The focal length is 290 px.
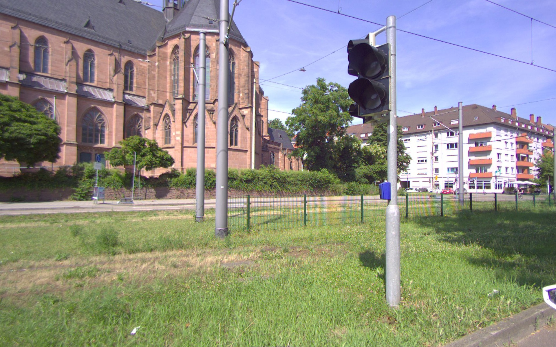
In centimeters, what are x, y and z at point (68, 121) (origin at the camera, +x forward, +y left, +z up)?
(3326, 2467, 608)

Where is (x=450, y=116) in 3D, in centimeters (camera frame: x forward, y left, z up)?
(7201, -4292, 1427)

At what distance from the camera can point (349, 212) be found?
1418 centimetres

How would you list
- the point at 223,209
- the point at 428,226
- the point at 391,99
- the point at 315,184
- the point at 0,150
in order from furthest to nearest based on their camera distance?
the point at 315,184, the point at 0,150, the point at 428,226, the point at 223,209, the point at 391,99

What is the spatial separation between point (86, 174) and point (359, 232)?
2459cm

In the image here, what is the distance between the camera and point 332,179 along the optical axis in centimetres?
3997

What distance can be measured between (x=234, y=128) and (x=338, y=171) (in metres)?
20.0

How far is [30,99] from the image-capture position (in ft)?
105

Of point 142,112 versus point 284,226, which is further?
point 142,112

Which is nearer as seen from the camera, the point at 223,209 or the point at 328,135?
the point at 223,209

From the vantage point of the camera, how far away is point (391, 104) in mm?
3389

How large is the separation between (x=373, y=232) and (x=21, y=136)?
81.0 ft

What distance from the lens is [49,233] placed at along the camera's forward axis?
27.3 feet

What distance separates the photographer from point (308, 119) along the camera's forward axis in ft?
124

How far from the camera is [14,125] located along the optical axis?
20.4m

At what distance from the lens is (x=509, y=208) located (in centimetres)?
1674

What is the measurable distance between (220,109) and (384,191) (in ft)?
18.8

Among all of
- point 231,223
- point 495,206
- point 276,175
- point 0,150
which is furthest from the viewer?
point 276,175

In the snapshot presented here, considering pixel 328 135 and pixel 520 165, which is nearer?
pixel 328 135

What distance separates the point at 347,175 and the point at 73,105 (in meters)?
39.6

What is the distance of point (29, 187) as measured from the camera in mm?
22049

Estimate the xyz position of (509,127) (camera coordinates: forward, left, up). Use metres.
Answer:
(68.84, -55.40, 11.30)

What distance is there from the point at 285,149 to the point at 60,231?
60482 millimetres
